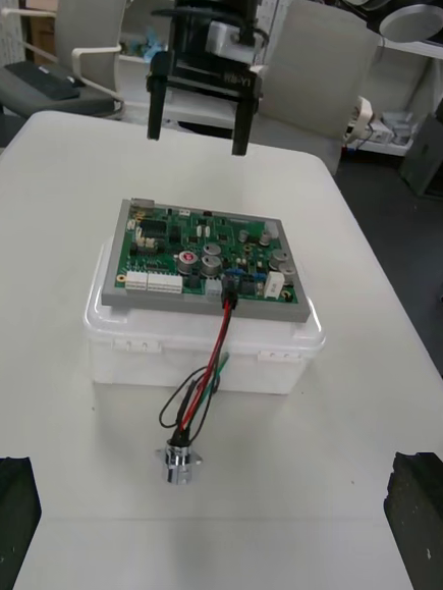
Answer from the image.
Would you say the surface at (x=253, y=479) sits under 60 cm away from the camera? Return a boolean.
True
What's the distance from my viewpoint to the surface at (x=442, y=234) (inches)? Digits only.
89.7
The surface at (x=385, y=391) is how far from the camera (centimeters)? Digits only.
52.2
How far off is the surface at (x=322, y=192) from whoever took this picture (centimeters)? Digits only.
92.4
